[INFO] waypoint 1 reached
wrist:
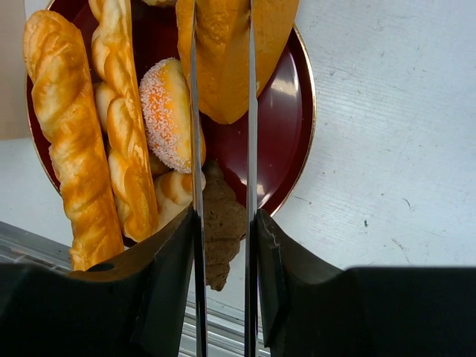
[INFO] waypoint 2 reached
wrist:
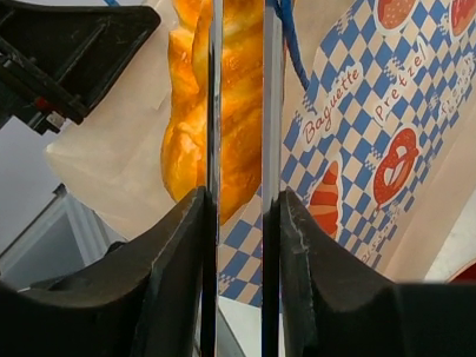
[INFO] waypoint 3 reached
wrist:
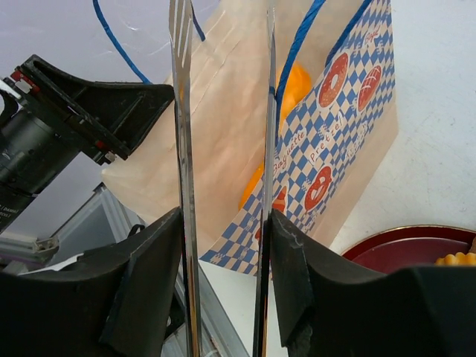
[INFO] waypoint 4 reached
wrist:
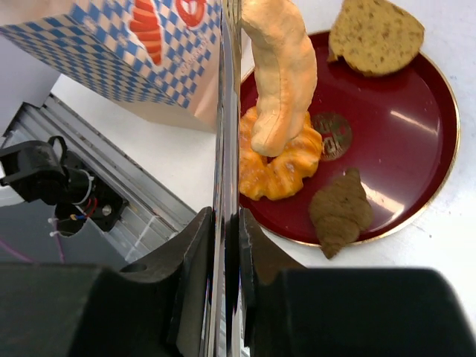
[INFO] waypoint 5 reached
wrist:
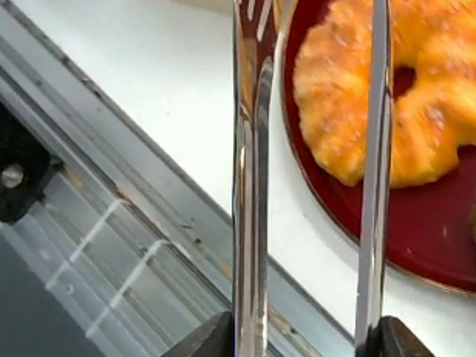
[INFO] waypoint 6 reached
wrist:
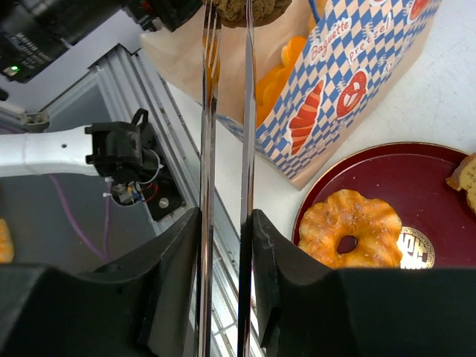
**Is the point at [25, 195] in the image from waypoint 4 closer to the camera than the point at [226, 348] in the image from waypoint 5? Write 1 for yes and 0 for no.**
0

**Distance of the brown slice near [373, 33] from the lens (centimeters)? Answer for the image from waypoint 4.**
Approx. 36.2 cm

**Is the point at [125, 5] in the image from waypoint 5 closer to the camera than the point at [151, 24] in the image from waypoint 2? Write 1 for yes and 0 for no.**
0

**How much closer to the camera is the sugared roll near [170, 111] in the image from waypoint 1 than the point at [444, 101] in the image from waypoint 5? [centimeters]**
11.5 cm

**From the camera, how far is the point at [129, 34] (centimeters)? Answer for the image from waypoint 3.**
Approx. 52.6 cm

